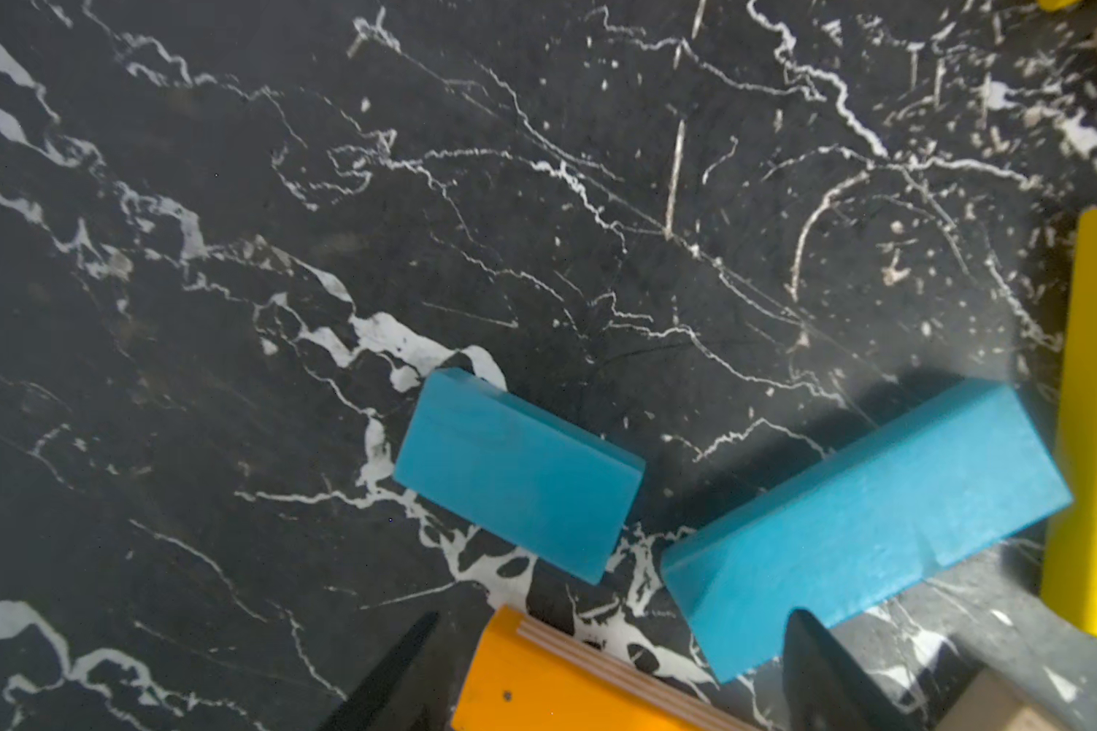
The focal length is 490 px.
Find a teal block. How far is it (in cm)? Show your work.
Position in the image: (491, 457)
Edge pixels: (412, 419), (622, 524)
Size in pixels = √((622 - 412)² + (524 - 419)²) = 235 px
Actual size ≈ 6.0 cm
Depth = focal length · actual size / size in pixels = 490 · 6.0 / 235 = 12.5 cm
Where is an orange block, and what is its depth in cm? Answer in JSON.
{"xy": [598, 727], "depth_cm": 12.2}
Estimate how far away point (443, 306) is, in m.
0.14
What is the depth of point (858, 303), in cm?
12.5
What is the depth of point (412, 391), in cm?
14.0
